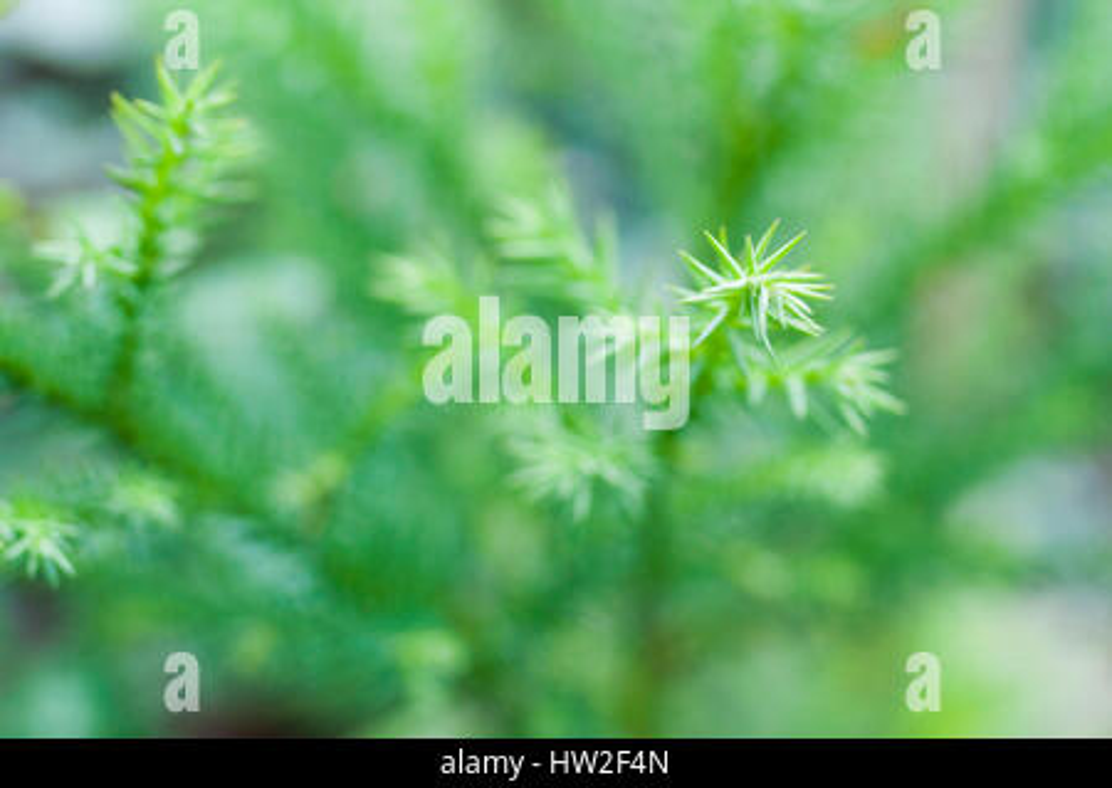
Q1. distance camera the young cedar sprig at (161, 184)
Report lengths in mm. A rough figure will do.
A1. ~208 millimetres.

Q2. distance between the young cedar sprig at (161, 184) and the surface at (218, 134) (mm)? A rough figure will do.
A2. ~13 millimetres.

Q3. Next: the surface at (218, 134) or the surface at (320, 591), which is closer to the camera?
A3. The surface at (218, 134).

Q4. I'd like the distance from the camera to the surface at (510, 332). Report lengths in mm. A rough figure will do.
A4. ~222 millimetres.

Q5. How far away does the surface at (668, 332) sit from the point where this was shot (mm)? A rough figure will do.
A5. ~199 millimetres.

